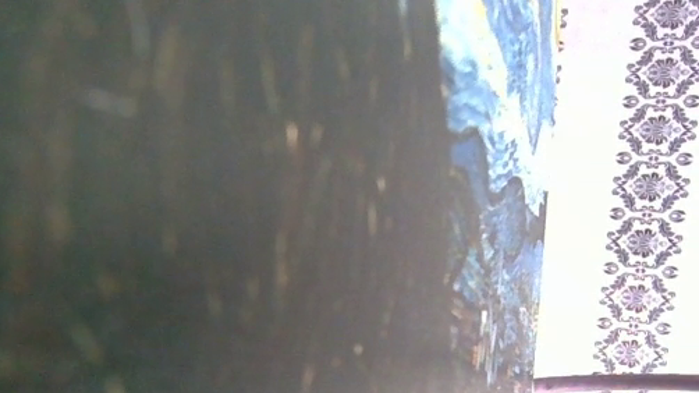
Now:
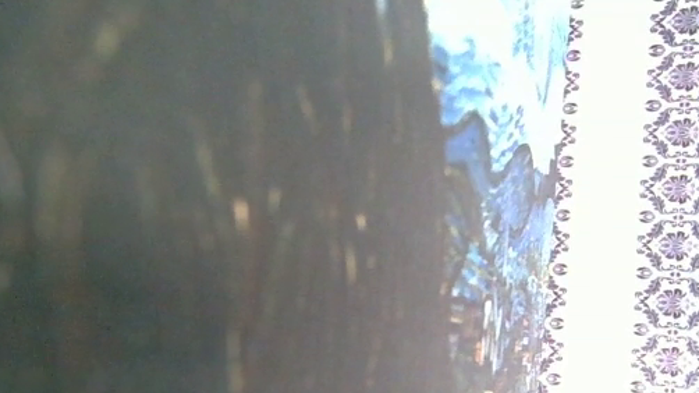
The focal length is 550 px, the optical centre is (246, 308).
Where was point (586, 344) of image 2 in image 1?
[559, 283]
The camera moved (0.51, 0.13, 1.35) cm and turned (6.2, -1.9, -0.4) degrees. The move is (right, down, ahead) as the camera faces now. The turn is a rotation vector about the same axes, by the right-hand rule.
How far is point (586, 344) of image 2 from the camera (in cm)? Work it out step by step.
Match in image 1: (559, 283)
Lens distortion: small
Without the rotation = (559, 283) rotated by (-6.2, 1.9, 0.4) degrees = (584, 345)
Shift in x = 584 - 586 = -2 px, too small to triangulate
Depth by eye ≈ 57.7 cm
